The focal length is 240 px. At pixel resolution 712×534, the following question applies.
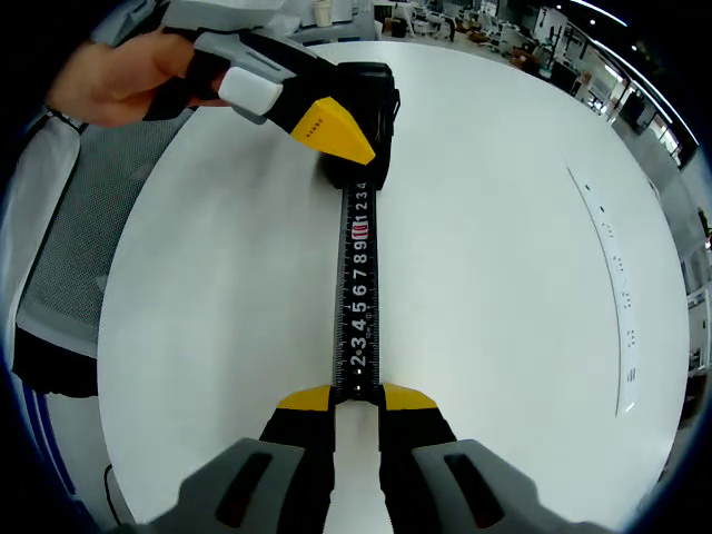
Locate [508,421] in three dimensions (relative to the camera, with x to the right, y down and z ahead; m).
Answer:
(0.102, 0.100, 0.114)

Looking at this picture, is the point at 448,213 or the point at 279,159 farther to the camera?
the point at 279,159

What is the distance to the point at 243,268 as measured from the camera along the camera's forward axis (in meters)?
0.16

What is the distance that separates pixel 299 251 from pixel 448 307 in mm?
107

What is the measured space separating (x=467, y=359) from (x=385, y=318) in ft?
0.20

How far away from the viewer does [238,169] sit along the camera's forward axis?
0.633 ft

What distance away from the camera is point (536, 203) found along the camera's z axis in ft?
0.56

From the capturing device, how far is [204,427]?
0.383 ft

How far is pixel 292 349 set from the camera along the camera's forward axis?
13.7 centimetres

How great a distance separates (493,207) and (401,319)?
4.85 inches

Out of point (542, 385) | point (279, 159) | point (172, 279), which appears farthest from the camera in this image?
point (279, 159)

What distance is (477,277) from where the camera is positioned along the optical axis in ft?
0.49

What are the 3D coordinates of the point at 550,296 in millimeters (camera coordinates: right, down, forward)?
(150, 17, 142)

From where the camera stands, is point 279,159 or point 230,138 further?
point 230,138

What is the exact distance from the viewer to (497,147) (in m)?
0.20

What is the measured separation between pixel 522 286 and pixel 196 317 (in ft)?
0.81

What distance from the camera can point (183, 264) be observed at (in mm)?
161
